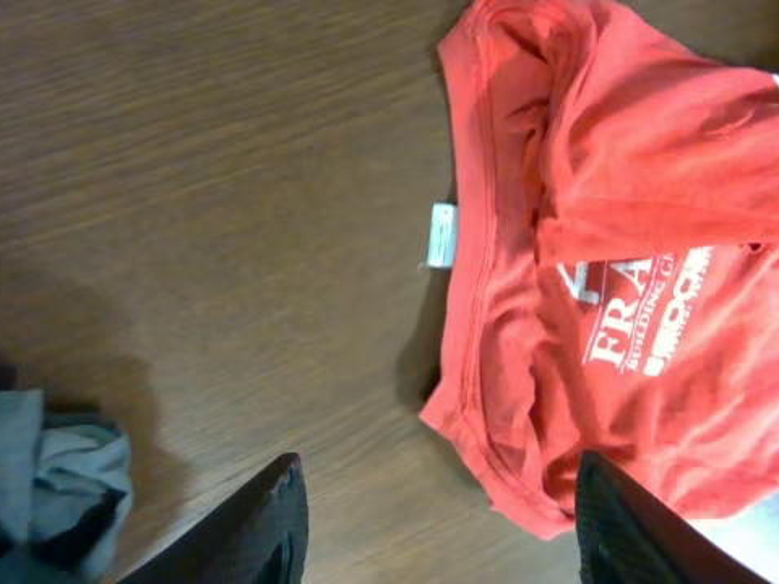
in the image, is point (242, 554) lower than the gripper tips yes
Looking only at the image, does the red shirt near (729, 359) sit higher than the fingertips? yes
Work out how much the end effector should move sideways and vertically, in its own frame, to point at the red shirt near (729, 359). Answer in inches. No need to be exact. right by 7; down by 4
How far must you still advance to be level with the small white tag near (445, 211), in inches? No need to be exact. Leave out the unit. 8
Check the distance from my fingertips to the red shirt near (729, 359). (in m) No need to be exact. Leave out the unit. 0.30
